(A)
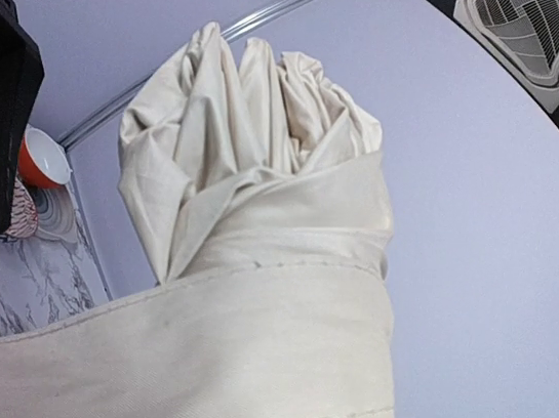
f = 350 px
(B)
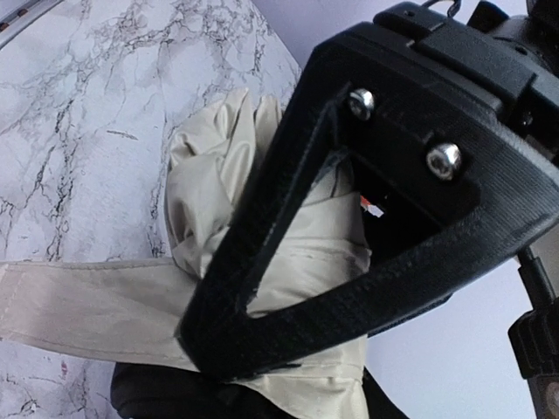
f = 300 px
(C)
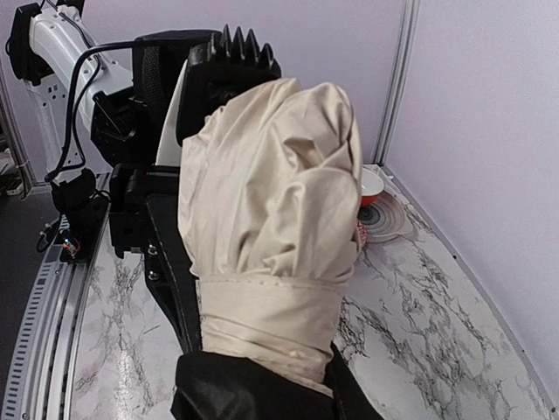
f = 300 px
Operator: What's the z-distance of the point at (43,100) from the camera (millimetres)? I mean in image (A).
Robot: 650 mm
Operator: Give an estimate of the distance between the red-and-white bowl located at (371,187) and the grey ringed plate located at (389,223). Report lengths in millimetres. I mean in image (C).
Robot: 90 mm
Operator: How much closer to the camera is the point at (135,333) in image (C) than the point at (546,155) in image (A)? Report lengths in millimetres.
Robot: 184 mm
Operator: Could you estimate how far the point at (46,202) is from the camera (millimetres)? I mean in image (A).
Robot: 534 mm
